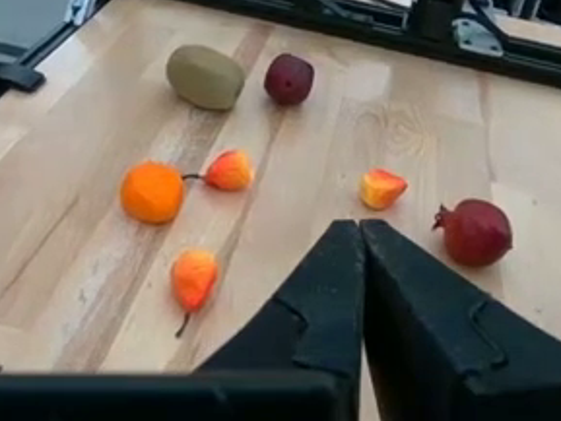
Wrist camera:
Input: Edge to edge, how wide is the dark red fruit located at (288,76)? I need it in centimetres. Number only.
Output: 4.2
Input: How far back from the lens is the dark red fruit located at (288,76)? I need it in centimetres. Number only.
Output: 56.5
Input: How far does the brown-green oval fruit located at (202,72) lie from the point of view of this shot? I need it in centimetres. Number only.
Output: 54.2
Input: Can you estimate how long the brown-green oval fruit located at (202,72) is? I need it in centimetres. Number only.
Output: 7.0
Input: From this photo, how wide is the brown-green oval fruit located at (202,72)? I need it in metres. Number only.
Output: 0.049
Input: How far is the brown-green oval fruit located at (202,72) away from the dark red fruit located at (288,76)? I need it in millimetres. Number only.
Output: 77
